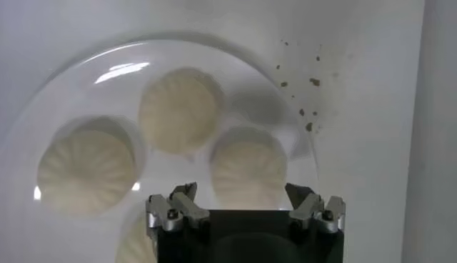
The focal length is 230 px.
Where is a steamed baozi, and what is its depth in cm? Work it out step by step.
Position in the image: (248, 167)
Endpoints: (212, 175), (285, 175)
Size in pixels = 285 − 212 = 73 px
Actual size ≈ 8.5 cm
Distance = focal length × actual size ÷ size in pixels = 230 × 8.5 ÷ 73 = 26.8 cm
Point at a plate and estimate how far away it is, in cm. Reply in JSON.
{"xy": [42, 107], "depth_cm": 21.5}
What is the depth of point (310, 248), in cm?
13.0
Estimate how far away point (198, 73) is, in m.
0.25
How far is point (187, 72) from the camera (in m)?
0.25
